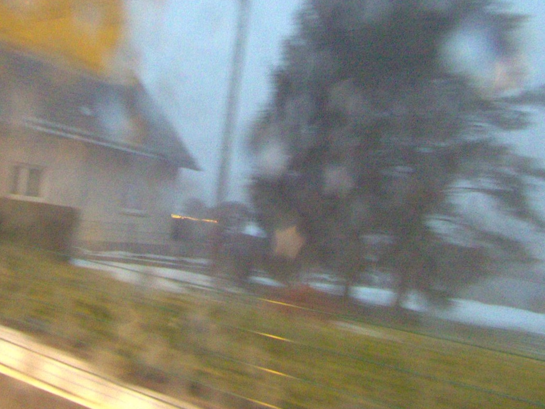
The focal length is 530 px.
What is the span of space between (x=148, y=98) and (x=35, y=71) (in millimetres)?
1327

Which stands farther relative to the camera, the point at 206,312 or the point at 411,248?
the point at 411,248

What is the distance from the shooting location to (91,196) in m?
20.5

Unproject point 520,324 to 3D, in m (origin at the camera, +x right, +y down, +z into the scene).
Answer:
(9.23, 4.37, 20.80)

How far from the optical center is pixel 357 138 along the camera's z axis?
13698 mm

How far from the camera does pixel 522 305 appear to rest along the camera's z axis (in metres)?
35.2

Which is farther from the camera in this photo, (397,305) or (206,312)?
(397,305)

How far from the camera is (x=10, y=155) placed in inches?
676

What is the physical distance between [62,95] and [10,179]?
13.6 m

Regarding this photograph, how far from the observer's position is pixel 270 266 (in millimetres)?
13826

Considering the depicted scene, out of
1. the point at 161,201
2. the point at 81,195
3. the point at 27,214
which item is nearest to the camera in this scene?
the point at 27,214

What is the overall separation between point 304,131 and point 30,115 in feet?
31.2

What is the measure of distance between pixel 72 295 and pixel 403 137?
12011 millimetres

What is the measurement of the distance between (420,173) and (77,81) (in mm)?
10357

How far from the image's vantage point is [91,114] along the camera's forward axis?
5.92 m

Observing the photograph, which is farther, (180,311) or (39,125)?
(39,125)

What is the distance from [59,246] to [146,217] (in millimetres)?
10686

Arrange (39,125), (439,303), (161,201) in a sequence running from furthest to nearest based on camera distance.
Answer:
(161,201)
(39,125)
(439,303)

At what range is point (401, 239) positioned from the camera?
13504mm

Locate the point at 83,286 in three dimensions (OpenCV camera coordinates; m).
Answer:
(-1.96, 0.82, 5.24)

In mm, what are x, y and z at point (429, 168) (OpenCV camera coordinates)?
(3826, -831, 13643)

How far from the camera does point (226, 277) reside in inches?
705

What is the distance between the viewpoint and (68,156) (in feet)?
62.9
